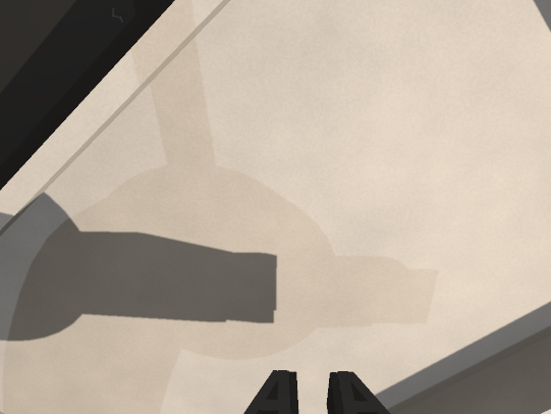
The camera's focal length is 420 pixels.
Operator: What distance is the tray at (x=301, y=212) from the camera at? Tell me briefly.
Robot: Somewhere near 14.1 cm.
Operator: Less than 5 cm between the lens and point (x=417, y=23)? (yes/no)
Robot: No.
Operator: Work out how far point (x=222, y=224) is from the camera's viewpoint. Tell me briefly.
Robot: 14.4 cm or so.
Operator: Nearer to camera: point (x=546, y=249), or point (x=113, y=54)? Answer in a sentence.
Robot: The closer one is point (x=113, y=54).
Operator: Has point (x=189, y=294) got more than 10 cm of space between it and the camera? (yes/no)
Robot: Yes.
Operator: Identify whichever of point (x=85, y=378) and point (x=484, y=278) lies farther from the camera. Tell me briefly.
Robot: Point (x=85, y=378), by depth.
